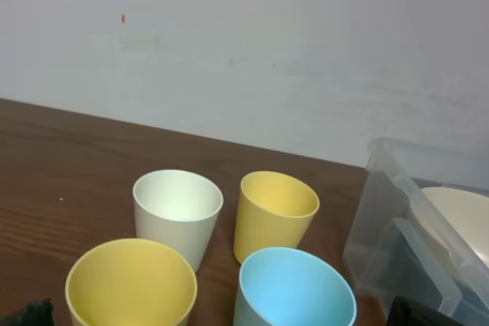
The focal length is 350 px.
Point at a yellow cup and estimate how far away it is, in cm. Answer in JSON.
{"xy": [279, 201], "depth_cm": 35.8}
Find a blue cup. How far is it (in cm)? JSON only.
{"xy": [295, 305], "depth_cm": 27.1}
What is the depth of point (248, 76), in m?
0.536
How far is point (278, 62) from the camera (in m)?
0.520
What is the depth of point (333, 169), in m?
0.585
